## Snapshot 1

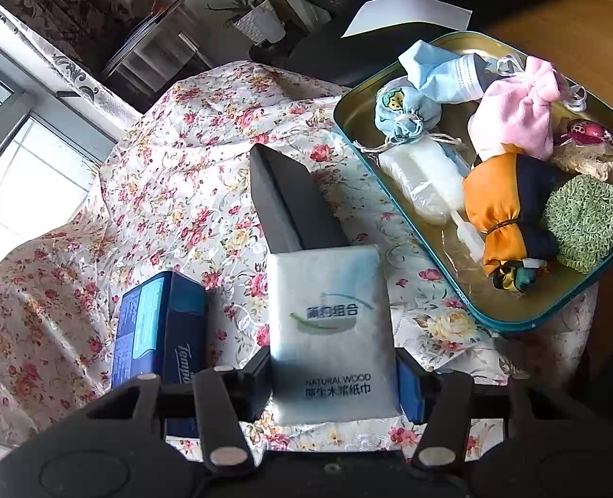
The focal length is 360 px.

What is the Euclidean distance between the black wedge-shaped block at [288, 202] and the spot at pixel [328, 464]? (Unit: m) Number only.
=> 0.210
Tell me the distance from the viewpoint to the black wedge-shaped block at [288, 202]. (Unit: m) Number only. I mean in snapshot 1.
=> 0.254
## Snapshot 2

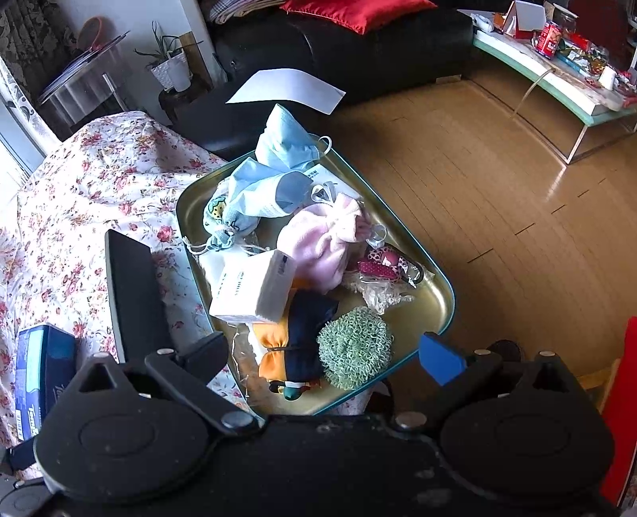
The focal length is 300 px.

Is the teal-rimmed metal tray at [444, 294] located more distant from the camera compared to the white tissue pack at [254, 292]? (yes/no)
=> Yes.
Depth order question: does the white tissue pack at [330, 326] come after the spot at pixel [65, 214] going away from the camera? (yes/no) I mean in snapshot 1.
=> No.
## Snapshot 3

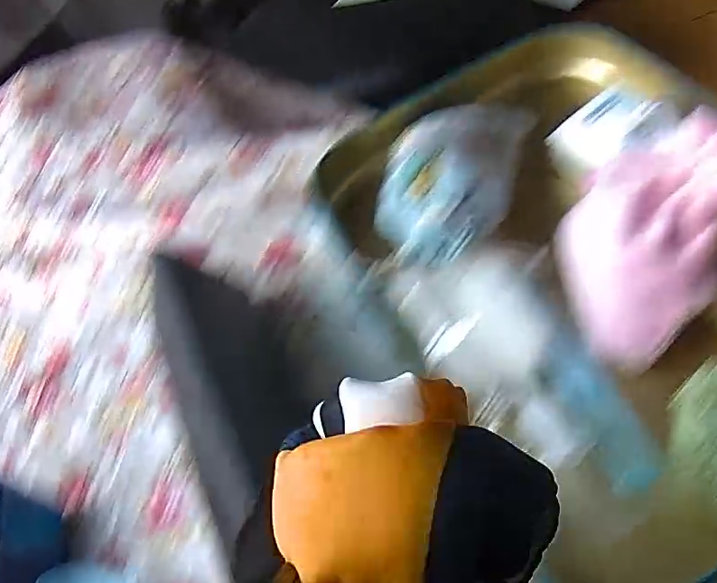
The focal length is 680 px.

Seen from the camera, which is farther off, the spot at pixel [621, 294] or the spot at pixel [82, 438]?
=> spot at pixel [82, 438]
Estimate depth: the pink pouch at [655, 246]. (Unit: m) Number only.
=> 0.231
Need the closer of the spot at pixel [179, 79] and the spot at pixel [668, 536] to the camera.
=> spot at pixel [668, 536]
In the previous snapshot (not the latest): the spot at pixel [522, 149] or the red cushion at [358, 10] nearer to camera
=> red cushion at [358, 10]
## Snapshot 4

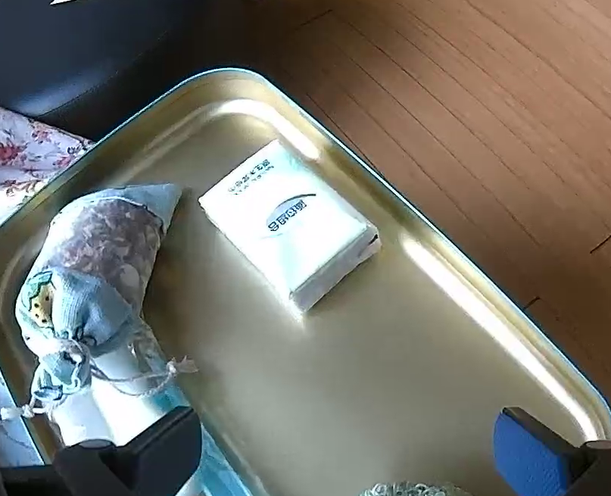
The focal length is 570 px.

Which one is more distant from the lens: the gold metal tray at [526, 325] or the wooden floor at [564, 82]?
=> wooden floor
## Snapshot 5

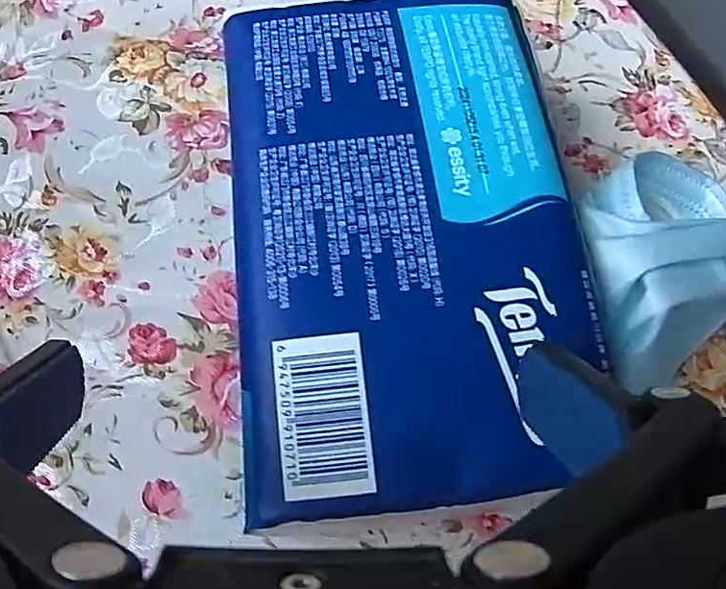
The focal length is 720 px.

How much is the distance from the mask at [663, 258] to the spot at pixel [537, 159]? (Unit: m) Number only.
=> 0.044
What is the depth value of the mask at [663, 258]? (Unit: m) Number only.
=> 0.181
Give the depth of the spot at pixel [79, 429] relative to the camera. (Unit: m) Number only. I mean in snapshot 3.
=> 0.359
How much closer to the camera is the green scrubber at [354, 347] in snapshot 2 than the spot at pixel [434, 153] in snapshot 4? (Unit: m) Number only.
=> 0.502
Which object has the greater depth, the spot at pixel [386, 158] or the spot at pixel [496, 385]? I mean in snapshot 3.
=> spot at pixel [386, 158]
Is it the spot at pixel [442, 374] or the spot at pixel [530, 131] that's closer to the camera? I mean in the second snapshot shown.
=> spot at pixel [442, 374]
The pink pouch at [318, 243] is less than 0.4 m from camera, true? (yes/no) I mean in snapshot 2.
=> Yes.
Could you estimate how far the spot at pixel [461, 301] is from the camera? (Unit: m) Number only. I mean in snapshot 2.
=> 0.608
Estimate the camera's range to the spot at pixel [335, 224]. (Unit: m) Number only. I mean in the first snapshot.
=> 0.285
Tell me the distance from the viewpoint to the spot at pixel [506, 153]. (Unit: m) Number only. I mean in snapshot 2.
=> 0.794
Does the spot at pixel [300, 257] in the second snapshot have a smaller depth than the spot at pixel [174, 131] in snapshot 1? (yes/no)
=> Yes.
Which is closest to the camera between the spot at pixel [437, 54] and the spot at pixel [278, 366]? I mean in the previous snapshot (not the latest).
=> spot at pixel [278, 366]
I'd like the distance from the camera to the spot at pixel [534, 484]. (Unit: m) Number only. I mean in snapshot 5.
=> 0.155
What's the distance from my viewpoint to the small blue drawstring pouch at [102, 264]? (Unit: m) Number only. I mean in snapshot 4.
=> 0.231
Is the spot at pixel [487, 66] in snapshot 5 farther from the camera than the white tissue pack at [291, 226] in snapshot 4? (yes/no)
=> No.
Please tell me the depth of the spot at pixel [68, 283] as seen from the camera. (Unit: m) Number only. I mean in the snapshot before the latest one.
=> 0.214
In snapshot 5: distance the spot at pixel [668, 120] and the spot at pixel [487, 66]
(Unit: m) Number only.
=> 0.108
